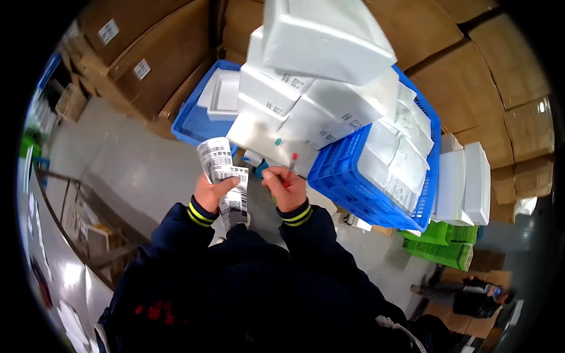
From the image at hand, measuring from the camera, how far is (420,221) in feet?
1.712

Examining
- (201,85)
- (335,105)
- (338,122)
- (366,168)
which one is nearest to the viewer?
(335,105)

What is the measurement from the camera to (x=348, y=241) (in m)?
1.621

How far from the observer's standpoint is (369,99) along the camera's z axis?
1.141ft

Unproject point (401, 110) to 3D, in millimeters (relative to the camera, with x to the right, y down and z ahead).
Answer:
(406, -293, 543)

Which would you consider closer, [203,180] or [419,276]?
[203,180]

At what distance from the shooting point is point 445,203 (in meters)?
0.536

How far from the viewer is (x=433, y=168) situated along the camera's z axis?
1.919 ft

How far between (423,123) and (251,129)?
0.725m

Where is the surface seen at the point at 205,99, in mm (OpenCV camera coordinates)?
(-520, -527, 880)

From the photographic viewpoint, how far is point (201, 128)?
94.1cm

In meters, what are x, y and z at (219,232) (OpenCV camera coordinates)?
(-0.544, 0.323, 1.225)

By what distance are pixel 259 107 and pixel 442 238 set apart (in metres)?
1.776

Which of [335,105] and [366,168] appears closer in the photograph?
[335,105]

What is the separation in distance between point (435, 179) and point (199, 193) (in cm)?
81.4

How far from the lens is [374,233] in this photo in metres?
1.616

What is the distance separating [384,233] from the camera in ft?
5.410

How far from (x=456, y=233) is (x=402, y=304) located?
114.7cm

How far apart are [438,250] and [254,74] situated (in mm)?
1987

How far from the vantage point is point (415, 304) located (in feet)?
5.260

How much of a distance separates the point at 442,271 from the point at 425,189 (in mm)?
2415

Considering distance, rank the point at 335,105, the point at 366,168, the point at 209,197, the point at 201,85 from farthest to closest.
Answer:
1. the point at 201,85
2. the point at 366,168
3. the point at 335,105
4. the point at 209,197
